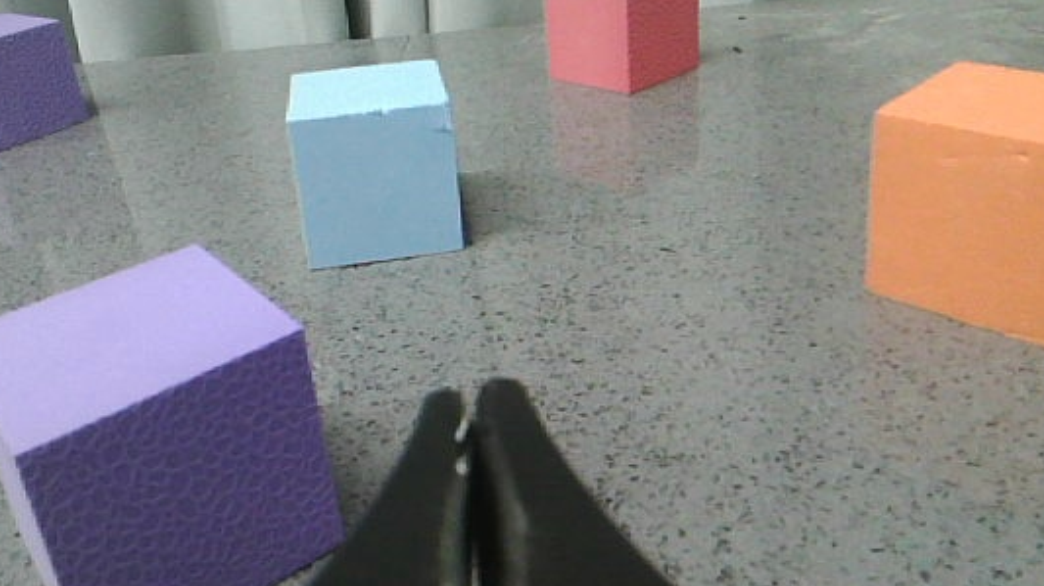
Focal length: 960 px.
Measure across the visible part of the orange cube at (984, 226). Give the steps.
Actual span ≈ 8.4 cm
Opposite edges: (980, 324), (993, 65)
Span in pixels = √((993 − 980)² + (324 − 65)²) = 259 px
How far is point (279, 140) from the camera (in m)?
0.51
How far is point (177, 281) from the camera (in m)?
0.24
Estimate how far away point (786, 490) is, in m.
0.24
